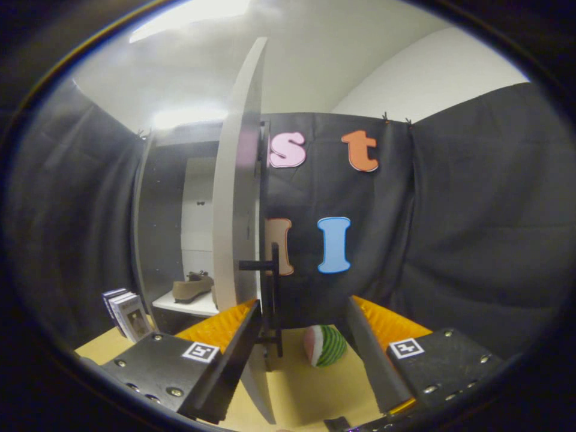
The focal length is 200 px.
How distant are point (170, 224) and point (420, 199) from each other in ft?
3.481

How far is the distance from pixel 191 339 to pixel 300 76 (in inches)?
82.03

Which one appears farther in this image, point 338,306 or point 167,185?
point 338,306

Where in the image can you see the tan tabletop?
(306, 390)

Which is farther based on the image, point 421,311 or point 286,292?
point 286,292

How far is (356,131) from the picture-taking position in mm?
888

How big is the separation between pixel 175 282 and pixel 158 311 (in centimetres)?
15.5

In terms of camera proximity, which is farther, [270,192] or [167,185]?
[270,192]

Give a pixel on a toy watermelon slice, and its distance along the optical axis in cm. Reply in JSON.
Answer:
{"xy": [325, 346], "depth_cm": 53.2}

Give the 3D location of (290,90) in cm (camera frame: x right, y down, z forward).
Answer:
(-1.6, -151.0, 167.1)

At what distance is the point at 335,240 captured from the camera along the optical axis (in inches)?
34.51

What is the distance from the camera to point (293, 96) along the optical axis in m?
1.784

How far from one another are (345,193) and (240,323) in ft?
2.785

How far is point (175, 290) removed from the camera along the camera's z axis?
1.562 feet

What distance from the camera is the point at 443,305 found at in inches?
20.37

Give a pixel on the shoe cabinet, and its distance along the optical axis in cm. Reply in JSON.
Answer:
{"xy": [162, 204], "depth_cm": 57.9}

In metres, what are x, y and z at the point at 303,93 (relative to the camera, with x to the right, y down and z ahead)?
(0.131, -1.505, 1.707)

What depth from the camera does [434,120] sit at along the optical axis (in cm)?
62.8

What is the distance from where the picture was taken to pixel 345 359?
540 millimetres

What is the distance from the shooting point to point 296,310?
0.899 m

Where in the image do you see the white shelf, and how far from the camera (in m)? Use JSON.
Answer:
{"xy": [186, 306], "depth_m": 0.461}
